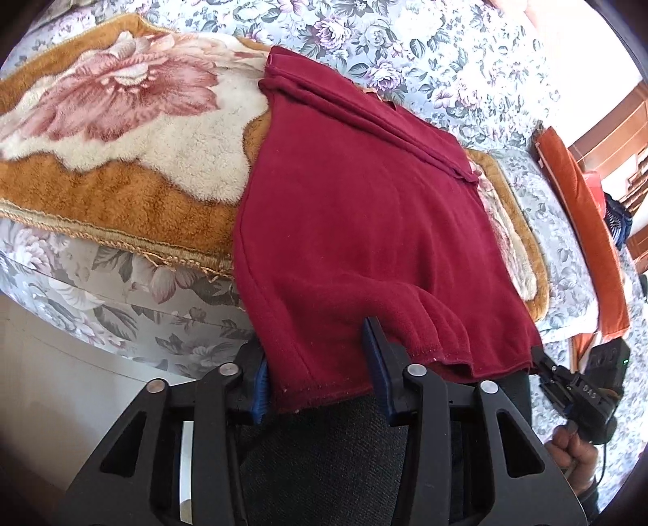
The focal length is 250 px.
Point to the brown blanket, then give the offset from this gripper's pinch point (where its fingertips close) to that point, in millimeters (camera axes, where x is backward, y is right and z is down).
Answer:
(122, 202), offset (4, -135, -78)

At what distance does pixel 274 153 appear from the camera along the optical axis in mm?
192

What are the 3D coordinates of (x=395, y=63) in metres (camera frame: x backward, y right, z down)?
(-0.396, 0.163, -0.443)

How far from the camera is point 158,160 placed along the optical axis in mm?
146

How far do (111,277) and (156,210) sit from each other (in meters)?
0.066

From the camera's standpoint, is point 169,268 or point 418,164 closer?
point 169,268

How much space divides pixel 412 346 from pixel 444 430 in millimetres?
74

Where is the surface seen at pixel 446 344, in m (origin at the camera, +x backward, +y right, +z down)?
(-0.145, 0.084, 0.053)

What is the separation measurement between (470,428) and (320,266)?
0.127 meters

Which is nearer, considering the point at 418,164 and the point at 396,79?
the point at 418,164

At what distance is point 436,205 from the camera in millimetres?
257

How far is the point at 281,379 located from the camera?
9.2 centimetres

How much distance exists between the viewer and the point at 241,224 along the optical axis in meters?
0.149

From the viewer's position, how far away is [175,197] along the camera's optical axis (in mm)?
147

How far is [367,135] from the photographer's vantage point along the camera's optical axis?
0.266m

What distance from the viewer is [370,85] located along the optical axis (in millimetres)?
441

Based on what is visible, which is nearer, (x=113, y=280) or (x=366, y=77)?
(x=113, y=280)

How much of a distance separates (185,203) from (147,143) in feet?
0.230
